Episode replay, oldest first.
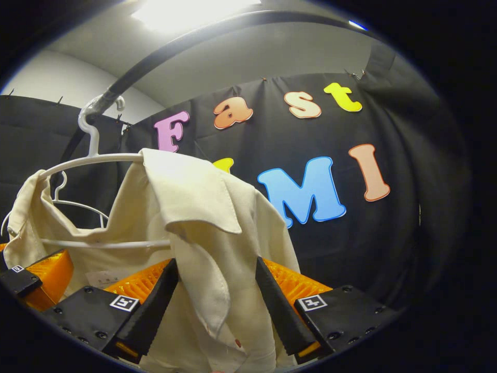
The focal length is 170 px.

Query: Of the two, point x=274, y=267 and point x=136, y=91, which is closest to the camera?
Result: point x=274, y=267
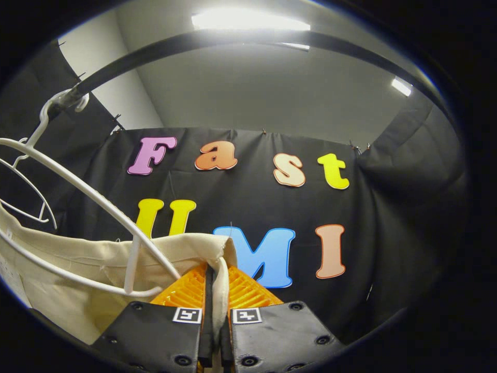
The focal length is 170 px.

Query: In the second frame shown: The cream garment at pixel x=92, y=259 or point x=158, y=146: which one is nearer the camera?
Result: cream garment at pixel x=92, y=259
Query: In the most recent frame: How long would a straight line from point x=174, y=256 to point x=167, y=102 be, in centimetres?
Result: 282.3
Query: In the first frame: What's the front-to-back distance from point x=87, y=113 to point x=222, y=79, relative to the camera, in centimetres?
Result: 194.1
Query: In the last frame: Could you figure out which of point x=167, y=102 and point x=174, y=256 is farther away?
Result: point x=167, y=102
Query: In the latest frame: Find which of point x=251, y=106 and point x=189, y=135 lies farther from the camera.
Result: point x=251, y=106
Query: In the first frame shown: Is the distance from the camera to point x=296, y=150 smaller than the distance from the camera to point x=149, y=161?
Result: no
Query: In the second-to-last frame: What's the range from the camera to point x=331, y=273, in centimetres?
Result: 55.6
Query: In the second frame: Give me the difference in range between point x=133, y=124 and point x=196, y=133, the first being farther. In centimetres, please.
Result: 80.7
